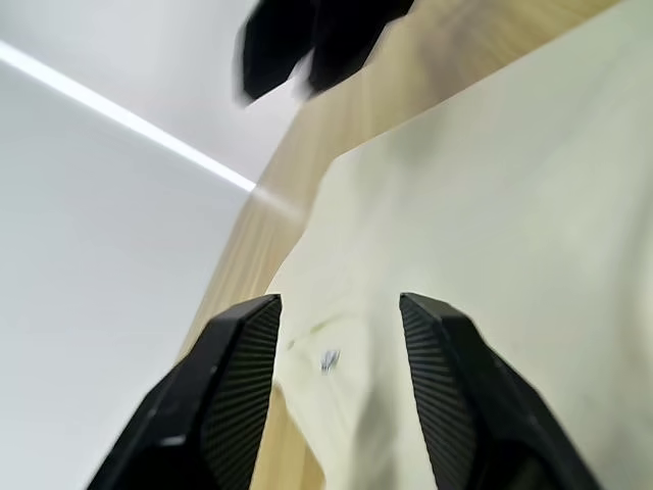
Prompt: distance from camera to point x=60, y=75?
Options: 583.8cm | 77.7cm | 152.1cm | 298.0cm
Response: 77.7cm

Prompt: Can you tell me which is farther away, point x=621, y=442 or point x=460, y=323?
Options: point x=460, y=323 | point x=621, y=442
Response: point x=621, y=442

Prompt: So how far away from us is point x=623, y=88 in this picture?
Options: 14.7cm | 29.3cm
Response: 14.7cm

Prompt: When you look at this photo, can you tell me which of the two, point x=374, y=456 or point x=104, y=105, is positioned farther away from the camera that took it?
Options: point x=104, y=105 | point x=374, y=456
Response: point x=104, y=105

Prompt: What's the range from the camera to point x=174, y=144?
Options: 18.4cm | 88.0cm | 31.0cm | 52.2cm
Response: 88.0cm

Prompt: Estimate how far point x=60, y=75 lies from point x=174, y=144 in the physical scene.
Options: 17.0cm | 30.3cm
Response: 30.3cm

